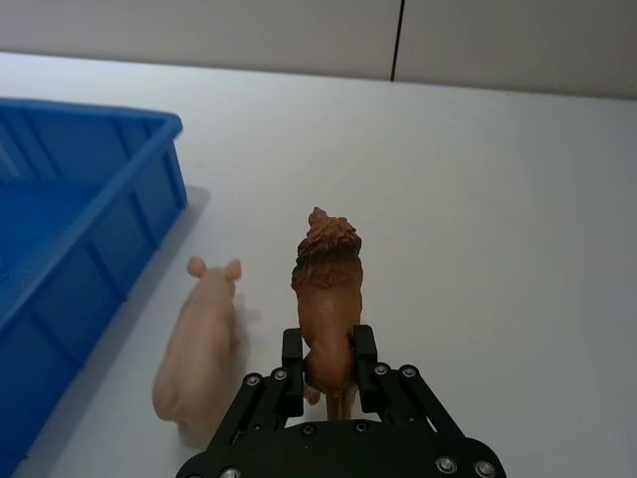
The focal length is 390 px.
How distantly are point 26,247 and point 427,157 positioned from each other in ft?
1.118

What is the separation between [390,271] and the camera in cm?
27.5

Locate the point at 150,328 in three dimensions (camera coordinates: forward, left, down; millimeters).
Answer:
(241, 103, 55)

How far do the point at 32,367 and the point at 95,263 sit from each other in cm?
5.9

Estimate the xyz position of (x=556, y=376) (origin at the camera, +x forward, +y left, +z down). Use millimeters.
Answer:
(220, -136, 78)

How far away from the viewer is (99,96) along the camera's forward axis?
1.517 feet

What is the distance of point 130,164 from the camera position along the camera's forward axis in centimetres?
24.3

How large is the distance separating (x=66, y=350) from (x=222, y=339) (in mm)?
89

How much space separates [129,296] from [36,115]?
0.163 metres

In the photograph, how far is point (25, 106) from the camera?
29.2 centimetres

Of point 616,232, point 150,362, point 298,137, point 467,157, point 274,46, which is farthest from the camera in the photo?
point 274,46

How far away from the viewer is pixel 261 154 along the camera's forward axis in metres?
0.379

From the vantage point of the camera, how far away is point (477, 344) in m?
0.234

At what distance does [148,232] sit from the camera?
0.887ft

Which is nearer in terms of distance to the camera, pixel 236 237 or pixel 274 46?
pixel 236 237

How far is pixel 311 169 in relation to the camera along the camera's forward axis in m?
0.362

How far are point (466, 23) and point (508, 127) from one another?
132 millimetres

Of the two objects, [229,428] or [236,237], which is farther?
[236,237]

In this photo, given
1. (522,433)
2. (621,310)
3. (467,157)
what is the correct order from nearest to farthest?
(522,433) → (621,310) → (467,157)

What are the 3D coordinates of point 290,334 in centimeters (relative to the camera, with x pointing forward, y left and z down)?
(16.3, 1.1, 3.9)

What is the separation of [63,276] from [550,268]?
0.998 ft

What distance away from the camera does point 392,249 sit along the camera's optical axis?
290 mm

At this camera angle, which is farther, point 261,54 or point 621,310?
point 261,54
